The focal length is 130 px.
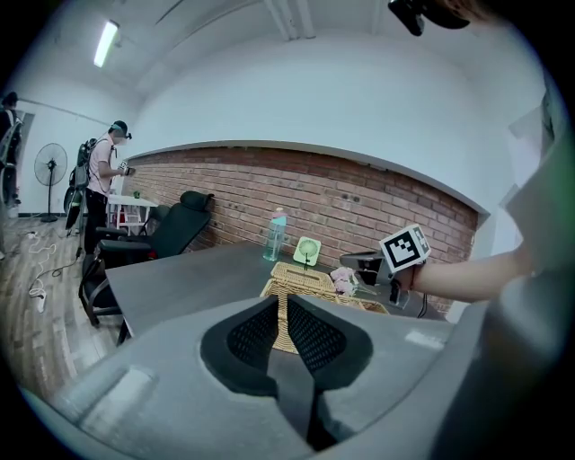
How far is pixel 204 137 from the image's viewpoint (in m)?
0.93

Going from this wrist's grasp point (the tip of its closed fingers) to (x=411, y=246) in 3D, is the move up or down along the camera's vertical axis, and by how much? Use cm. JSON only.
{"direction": "up", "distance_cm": 2.1}

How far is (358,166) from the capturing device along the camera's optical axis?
0.76 m

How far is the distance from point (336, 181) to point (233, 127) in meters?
0.85

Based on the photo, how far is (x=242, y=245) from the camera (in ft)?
2.68

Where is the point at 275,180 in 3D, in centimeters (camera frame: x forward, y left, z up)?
(91.1, 7.6, 33.4)

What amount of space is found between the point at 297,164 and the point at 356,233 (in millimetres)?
584

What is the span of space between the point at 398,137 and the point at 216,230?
1426mm

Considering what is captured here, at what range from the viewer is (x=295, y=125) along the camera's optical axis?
0.72 meters

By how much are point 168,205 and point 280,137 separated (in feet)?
4.81

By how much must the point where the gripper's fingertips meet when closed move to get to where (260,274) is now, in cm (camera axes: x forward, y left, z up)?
(41.0, 11.2, -13.2)

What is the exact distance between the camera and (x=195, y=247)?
114.7cm

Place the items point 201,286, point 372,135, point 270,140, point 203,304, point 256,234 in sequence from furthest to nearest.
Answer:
point 256,234 → point 270,140 → point 372,135 → point 201,286 → point 203,304

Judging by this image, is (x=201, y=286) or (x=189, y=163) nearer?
(x=201, y=286)

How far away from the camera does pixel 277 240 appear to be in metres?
0.69

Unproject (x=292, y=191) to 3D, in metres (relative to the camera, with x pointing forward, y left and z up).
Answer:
(0.882, -0.041, 0.241)

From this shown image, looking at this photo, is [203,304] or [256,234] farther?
[256,234]

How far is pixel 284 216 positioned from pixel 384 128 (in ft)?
2.57

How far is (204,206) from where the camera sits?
919 millimetres

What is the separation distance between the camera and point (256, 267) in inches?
22.62

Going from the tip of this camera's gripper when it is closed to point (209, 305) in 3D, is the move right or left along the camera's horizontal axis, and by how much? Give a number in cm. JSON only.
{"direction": "left", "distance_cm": 19.4}

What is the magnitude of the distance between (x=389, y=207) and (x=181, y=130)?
1.99 metres

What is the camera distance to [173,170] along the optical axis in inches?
49.14

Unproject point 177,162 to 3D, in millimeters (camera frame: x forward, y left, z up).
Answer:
(1227, 1254, 762)

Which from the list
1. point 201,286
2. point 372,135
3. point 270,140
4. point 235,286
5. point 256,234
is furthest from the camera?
point 256,234

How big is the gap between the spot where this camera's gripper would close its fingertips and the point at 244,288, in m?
0.35

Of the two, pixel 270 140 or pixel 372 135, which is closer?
pixel 372 135
